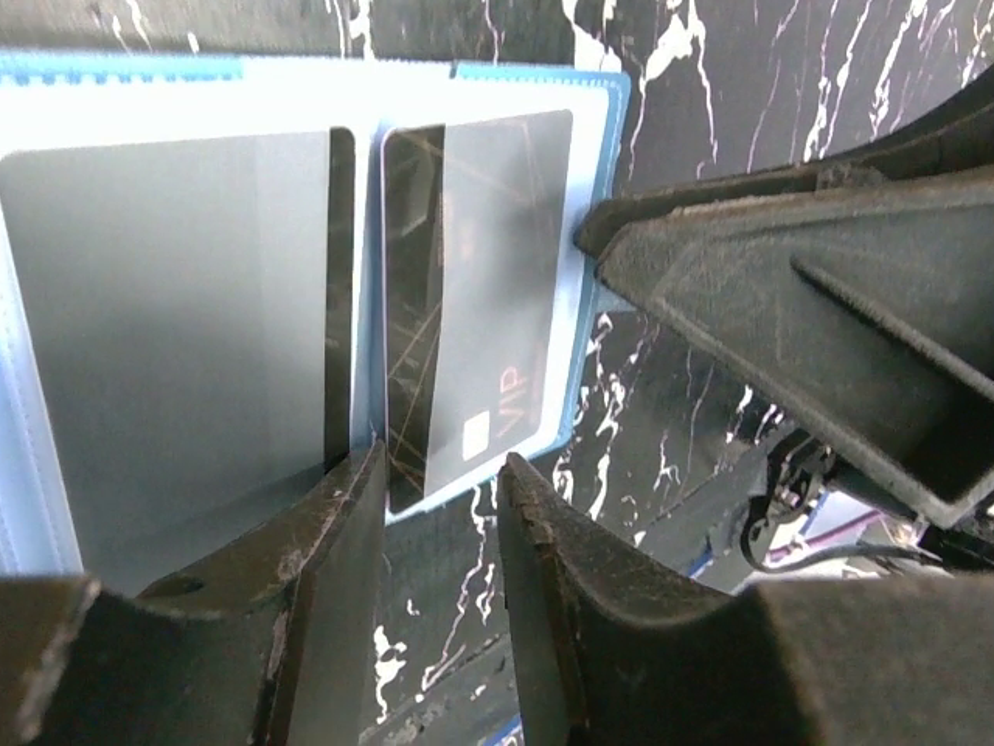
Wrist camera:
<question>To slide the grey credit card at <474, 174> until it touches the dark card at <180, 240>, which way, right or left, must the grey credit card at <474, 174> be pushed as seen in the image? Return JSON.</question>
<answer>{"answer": "left"}</answer>
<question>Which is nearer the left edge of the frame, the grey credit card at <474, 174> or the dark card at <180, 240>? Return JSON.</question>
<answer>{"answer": "the dark card"}</answer>
